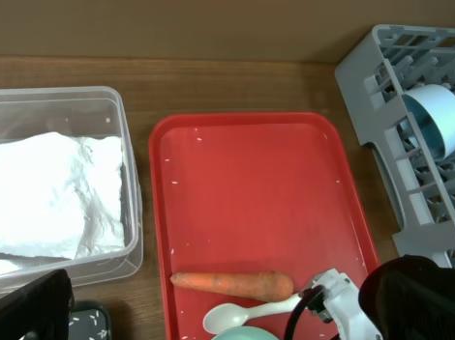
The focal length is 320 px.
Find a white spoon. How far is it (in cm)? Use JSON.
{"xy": [227, 317], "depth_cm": 36.9}
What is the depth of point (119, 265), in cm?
37.1
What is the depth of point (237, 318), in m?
0.371
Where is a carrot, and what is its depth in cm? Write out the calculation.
Position in the image: (266, 286)
Endpoints: (178, 286), (292, 286)
Span in pixels = 292 − 178 = 114 px
True span ≈ 13.8 cm
Distance = focal length × true span / span in pixels = 320 × 13.8 / 114 = 38.7 cm
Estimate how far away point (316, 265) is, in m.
0.431
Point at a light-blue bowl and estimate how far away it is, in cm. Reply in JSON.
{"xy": [253, 333], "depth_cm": 35.5}
